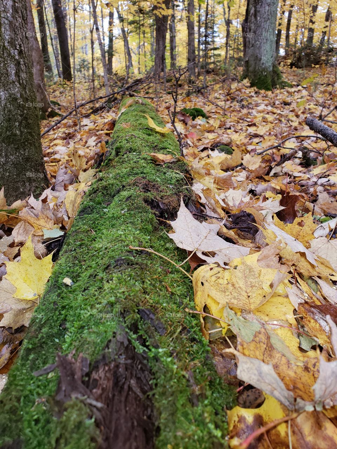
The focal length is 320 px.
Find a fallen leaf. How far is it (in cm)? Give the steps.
Pixel: (29, 273)
Edges: (27, 299), (31, 237)
Size in pixels = sqrt((31 - 27)^2 + (299 - 237)^2) = 62 px
Actual size ≈ 9.7 cm
Distance = focal length * actual size / size in pixels = 320 * 9.7 / 62 = 50.1 cm
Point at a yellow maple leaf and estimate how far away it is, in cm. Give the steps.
Pixel: (239, 283)
Edges: (195, 283), (278, 283)
Size in pixels = 278 - 195 = 83 px
Actual size ≈ 12.1 cm
Distance = focal length * actual size / size in pixels = 320 * 12.1 / 83 = 46.7 cm
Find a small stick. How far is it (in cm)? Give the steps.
Pixel: (174, 108)
Edges: (179, 65), (181, 155)
Size in pixels = sqrt((181 - 179)^2 + (155 - 65)^2) = 90 px
Actual size ≈ 26.1 cm
Distance = focal length * actual size / size in pixels = 320 * 26.1 / 90 = 92.8 cm
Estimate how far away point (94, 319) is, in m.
0.41
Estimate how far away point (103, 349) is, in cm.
38.7
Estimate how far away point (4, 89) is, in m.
0.81
